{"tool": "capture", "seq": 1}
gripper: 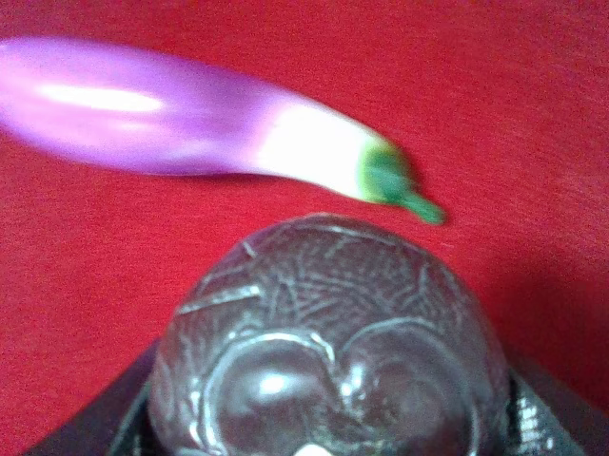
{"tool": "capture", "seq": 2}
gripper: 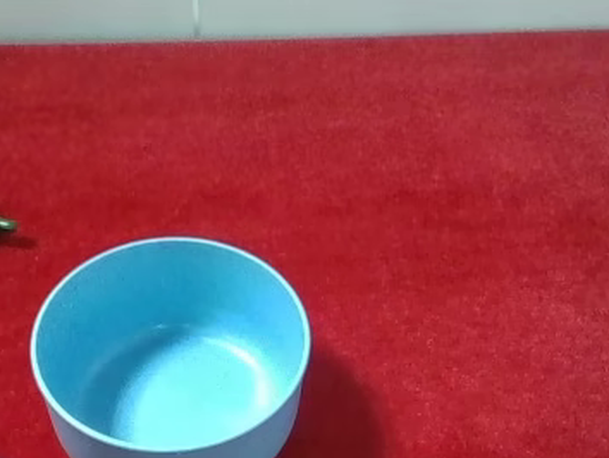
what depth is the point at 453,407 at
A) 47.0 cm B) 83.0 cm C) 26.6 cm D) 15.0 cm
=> A
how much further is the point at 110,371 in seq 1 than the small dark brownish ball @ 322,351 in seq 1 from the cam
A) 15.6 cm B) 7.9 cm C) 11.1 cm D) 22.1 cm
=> D
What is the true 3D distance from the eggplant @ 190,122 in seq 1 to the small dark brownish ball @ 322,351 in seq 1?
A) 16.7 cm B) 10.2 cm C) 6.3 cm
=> A
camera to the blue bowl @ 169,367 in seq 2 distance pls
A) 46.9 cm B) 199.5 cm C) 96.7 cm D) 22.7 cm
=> A
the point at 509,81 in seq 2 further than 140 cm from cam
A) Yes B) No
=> B
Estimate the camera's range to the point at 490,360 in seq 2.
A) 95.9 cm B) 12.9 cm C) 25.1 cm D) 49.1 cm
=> D
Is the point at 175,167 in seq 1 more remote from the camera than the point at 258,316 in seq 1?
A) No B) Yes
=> B
